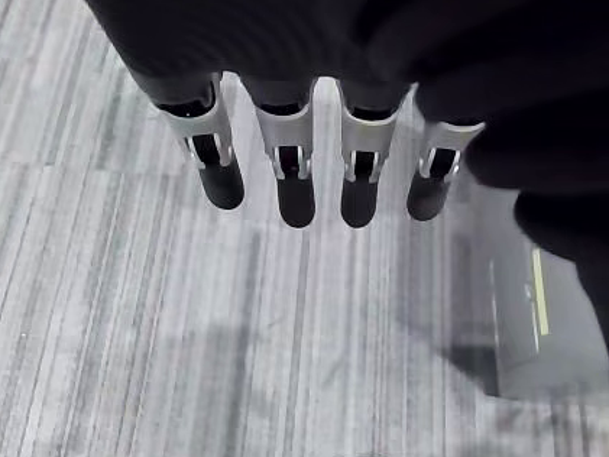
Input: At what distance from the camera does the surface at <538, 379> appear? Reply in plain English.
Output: It's 478 millimeters away.
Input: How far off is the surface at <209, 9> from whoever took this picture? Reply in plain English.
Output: Approximately 71 millimeters.
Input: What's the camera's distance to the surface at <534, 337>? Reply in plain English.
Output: The surface at <534, 337> sits about 474 millimeters away.
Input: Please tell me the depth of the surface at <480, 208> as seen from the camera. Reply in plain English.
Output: Maybe 604 millimeters.
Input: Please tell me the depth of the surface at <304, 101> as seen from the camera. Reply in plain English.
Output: I'd say 139 millimeters.
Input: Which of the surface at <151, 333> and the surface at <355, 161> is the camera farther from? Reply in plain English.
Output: It would be the surface at <151, 333>.
